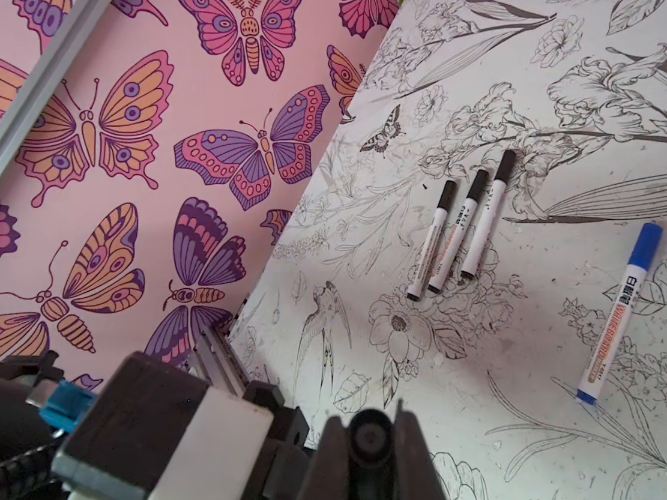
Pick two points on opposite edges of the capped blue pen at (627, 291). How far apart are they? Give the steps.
True size ≈ 13.6 cm
Opposite edges: (583, 401), (655, 223)
Size in pixels = sqrt((655 - 583)^2 + (401 - 223)^2) = 192 px
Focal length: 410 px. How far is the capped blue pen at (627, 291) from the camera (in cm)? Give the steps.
Distance = focal length * true size / size in pixels = 410 * 13.6 / 192 = 29.0 cm
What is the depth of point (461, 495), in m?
0.335
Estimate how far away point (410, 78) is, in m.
0.633
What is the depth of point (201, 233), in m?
0.705
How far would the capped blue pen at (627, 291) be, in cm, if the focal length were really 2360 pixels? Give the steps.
Distance = focal length * true size / size in pixels = 2360 * 13.6 / 192 = 167.2 cm
